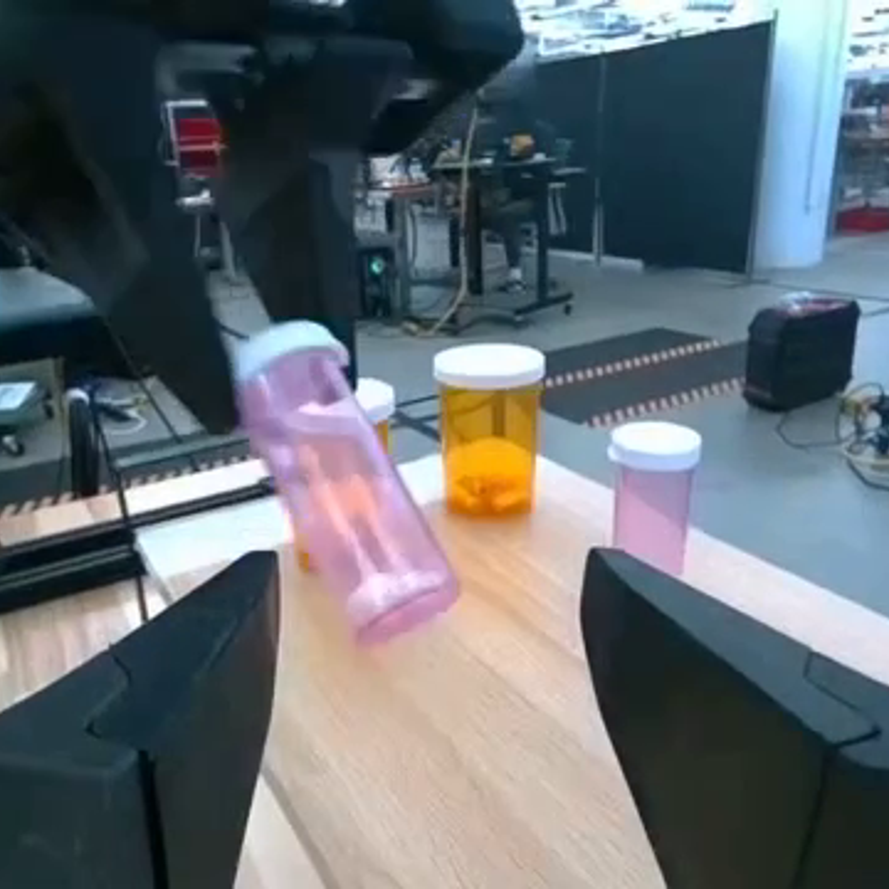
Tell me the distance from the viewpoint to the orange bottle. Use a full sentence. The depth of the orange bottle is 32.9 cm.
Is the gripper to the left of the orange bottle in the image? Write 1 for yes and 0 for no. 1
